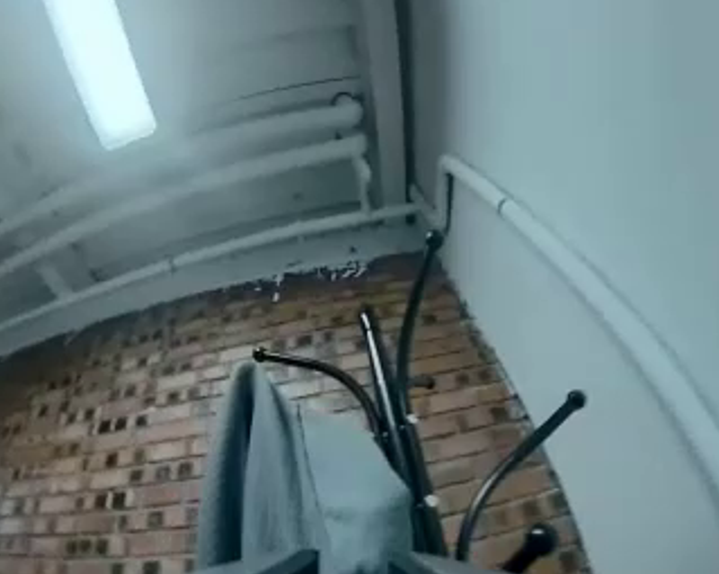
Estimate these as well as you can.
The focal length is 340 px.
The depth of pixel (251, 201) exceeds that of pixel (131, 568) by 45.1 inches.
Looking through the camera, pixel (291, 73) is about 53.7 inches away.
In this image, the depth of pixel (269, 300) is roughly 47.0 inches.
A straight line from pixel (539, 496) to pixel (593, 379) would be 11.1 inches long.
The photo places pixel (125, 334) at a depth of 45.4 inches.
